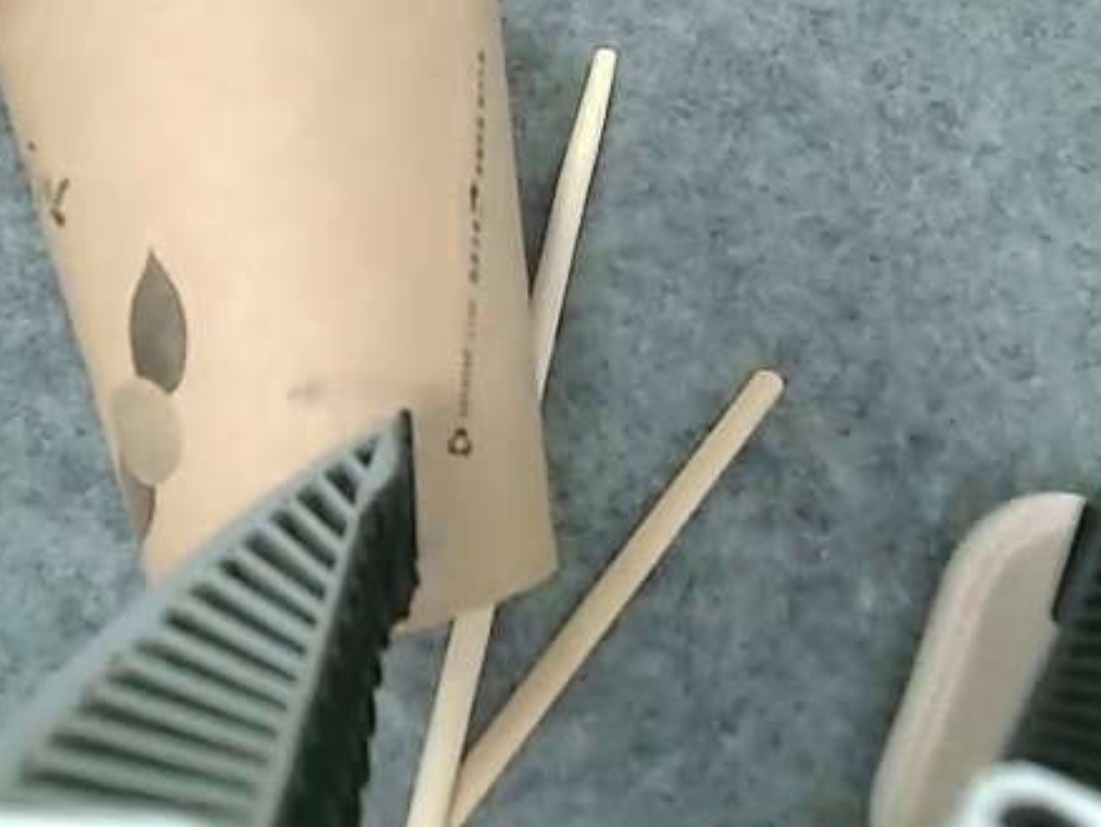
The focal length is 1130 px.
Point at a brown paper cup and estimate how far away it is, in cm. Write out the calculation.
Position in the image: (250, 71)
Opposite edges: (58, 273), (522, 236)
Span in the image = sqrt((522 - 58)^2 + (273 - 236)^2) = 465 px
Physical span ≈ 5.9 cm
Distance from the camera = focal length * physical span / span in the image = 1130 * 5.9 / 465 = 14.3 cm
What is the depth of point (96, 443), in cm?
18.0
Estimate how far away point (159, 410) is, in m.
0.134
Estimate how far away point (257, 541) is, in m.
0.099
